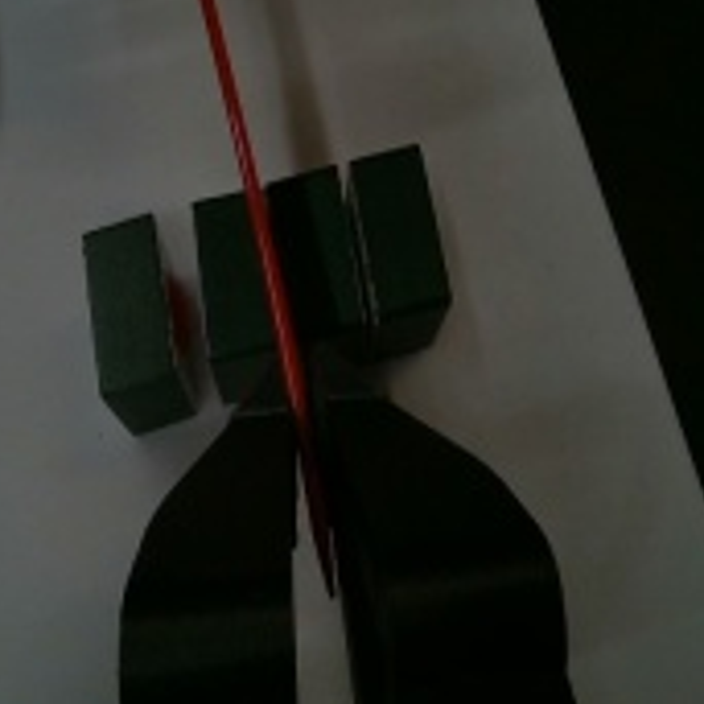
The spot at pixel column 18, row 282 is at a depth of 0.213 meters.
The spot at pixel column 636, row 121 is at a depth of 0.242 meters.
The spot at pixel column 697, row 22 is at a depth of 0.251 meters.
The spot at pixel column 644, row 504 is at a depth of 0.216 meters.
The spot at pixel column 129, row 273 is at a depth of 0.174 meters.
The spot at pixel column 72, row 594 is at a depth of 0.197 meters.
